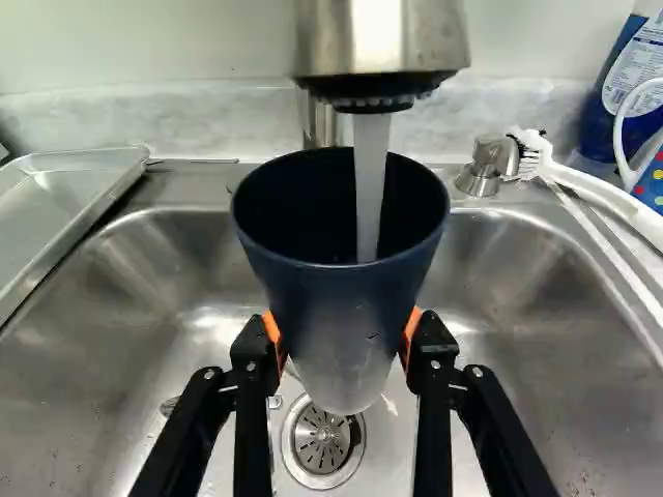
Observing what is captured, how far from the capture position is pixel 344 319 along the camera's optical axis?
0.077 metres

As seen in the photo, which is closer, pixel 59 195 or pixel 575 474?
pixel 575 474

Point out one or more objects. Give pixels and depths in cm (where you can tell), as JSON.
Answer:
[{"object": "drain", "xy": [322, 440], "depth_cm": 32.5}, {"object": "blue bottle", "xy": [621, 92]}, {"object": "tap", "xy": [382, 40]}, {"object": "knob", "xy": [480, 168], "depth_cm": 30.0}]

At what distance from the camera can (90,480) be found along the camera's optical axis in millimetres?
259

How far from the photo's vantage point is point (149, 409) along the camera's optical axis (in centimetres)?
32.8

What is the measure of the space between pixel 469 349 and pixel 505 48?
0.406 m

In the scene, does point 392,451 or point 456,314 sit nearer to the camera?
point 392,451

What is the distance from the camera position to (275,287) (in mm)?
76

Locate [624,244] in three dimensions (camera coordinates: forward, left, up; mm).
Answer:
(255, -302, 14)

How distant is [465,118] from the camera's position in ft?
1.107

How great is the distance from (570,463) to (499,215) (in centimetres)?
26.9

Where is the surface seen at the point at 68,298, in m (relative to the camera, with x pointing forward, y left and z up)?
(0.246, 0.280, -0.042)

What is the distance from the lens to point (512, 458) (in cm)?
8.3

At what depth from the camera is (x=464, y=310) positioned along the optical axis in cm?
38.3

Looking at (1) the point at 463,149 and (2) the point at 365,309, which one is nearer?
(2) the point at 365,309

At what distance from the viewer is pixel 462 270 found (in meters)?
0.342

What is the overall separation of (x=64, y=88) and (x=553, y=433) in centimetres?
76.2

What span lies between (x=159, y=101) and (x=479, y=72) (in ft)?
1.408
